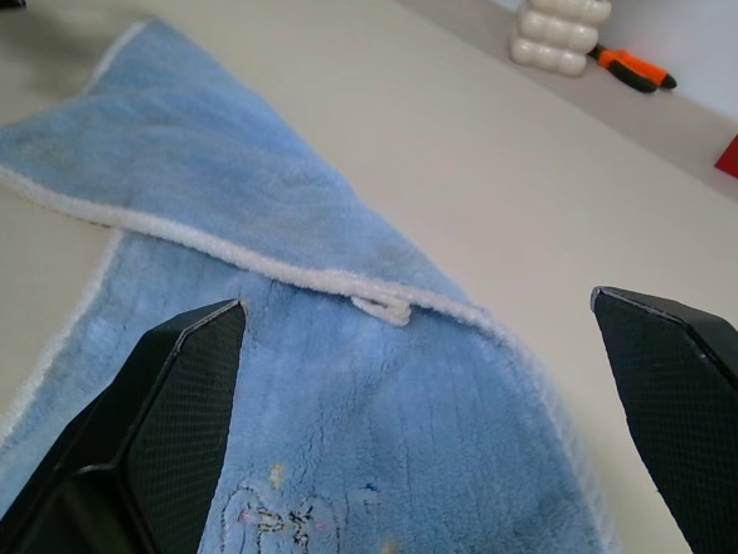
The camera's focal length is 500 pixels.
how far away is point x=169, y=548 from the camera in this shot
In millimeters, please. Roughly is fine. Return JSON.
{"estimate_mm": 65}
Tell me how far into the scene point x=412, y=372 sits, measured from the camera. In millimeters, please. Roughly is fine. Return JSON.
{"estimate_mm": 208}
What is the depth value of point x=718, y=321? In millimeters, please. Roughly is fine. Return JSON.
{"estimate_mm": 74}
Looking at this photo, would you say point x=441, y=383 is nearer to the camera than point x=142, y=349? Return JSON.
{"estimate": false}
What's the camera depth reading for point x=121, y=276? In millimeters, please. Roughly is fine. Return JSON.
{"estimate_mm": 225}
